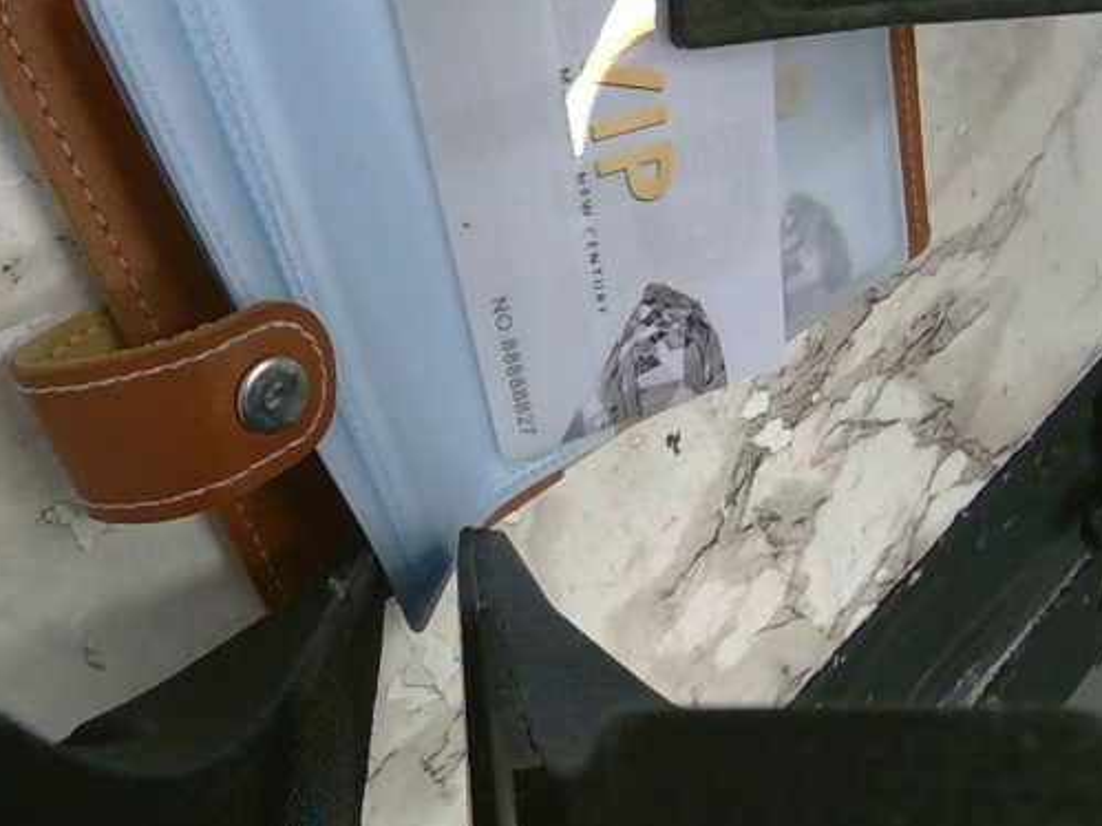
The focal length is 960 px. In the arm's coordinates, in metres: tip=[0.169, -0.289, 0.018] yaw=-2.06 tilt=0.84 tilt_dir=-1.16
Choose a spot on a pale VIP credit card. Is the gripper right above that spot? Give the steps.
Pale VIP credit card: at (599, 129)
Spot straight below the gripper: (421, 548)
Error right in the image: about 0.028 m
Error up in the image: about 0.062 m
Image right, in the arm's axes = (cos(yaw), sin(yaw)) = (cos(-2.06), sin(-2.06)) = (-0.470, -0.883)
Image up, in the arm's axes = (-sin(yaw), cos(yaw)) = (0.883, -0.470)
Move = error right * image right + error up * image up = 0.028 * (-0.470, -0.883) + 0.062 * (0.883, -0.470) = (0.042, -0.054) m
Target = tip + move = (0.169, -0.289) + (0.042, -0.054) = (0.211, -0.343) m
Length of the move = sqrt(0.042^2 + (-0.054)^2) = 0.068 m
Lined up (within 0.02 m)? 0.068 >= 0.02, so no
